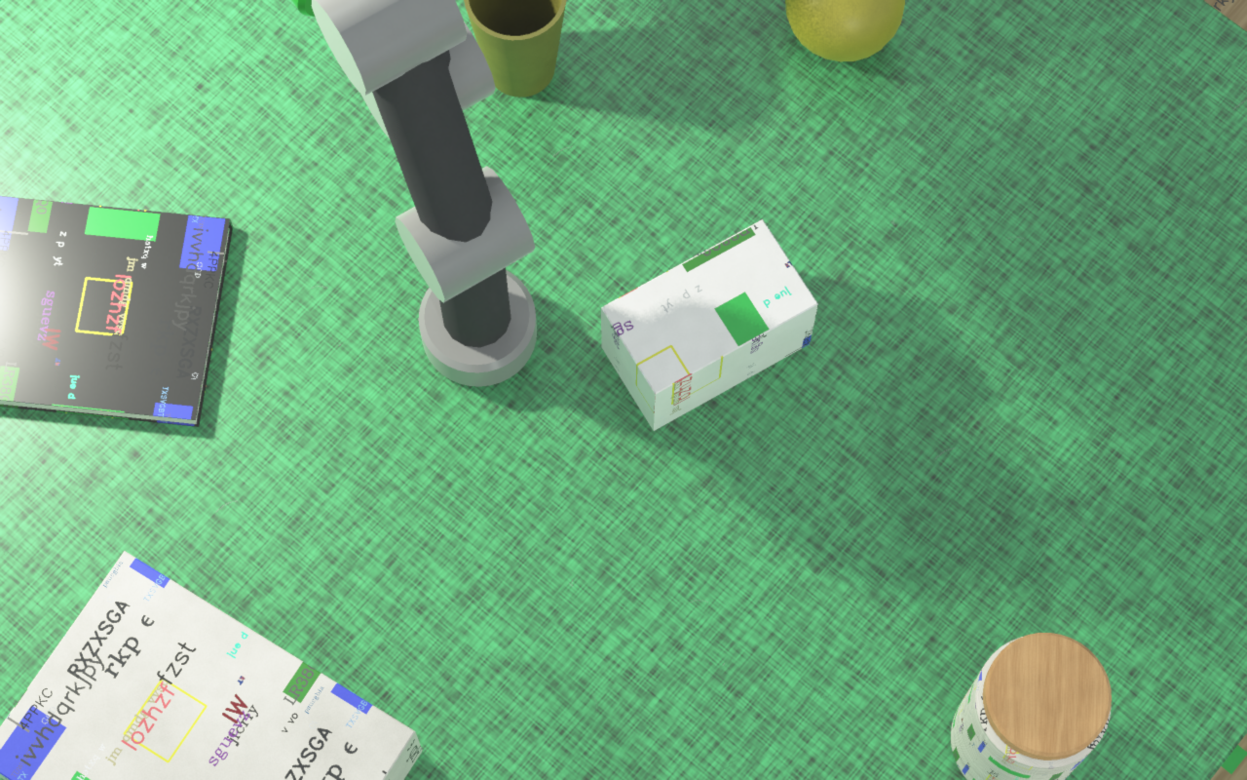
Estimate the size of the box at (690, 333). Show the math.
Physical size ≈ 13.3 cm
Edge pixels: (618, 374), (797, 274)
Apparent size = √((797 − 618)² + (374 − 274)²) = 205 px
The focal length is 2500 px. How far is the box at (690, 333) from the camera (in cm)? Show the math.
Depth = focal length × physical size / apparent size = 2500 × 13.3 / 205 = 162.2 cm
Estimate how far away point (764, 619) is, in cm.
159.8
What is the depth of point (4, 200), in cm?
167.6
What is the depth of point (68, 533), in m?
1.616
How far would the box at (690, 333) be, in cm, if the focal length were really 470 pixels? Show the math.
Depth = focal length × physical size / apparent size = 470 × 13.3 / 205 = 30.5 cm
